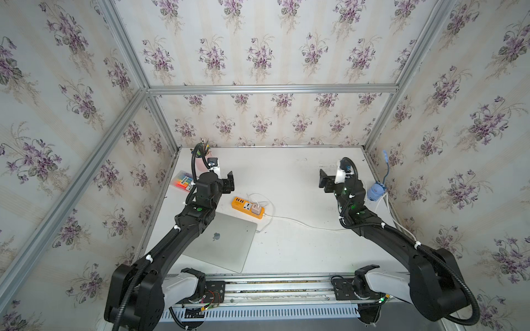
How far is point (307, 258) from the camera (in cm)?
81.9
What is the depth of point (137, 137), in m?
0.910
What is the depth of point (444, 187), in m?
0.765
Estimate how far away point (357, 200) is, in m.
0.622
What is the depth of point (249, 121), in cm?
113.7
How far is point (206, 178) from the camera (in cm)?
61.1
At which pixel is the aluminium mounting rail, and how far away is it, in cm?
(210, 290), 73.4 cm
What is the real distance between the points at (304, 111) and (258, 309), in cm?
92.1
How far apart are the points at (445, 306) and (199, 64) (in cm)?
109.6
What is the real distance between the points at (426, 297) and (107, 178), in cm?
99.2
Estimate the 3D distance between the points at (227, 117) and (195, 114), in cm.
16.5
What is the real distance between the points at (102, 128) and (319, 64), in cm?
91.1
